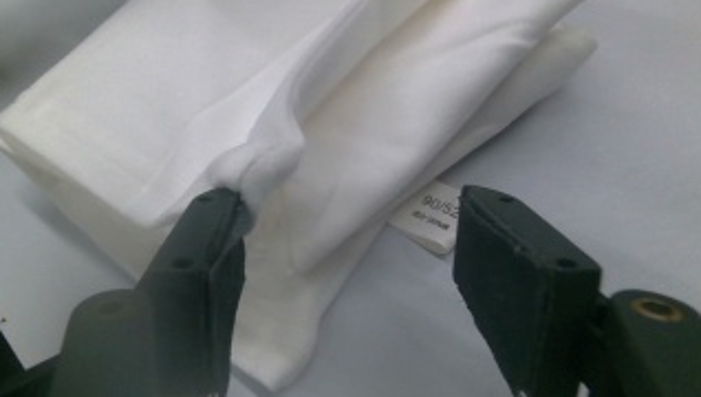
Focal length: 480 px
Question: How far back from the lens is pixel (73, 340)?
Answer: 0.058m

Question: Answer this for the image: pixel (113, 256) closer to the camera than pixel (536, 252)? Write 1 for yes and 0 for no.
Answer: 0

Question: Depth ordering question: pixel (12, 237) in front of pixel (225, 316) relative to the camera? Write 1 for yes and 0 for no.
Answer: 0

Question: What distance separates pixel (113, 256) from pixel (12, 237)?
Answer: 0.054m

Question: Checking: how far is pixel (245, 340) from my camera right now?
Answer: 0.141m

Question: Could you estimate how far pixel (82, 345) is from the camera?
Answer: 0.058m

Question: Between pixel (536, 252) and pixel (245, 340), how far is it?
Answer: 0.094m

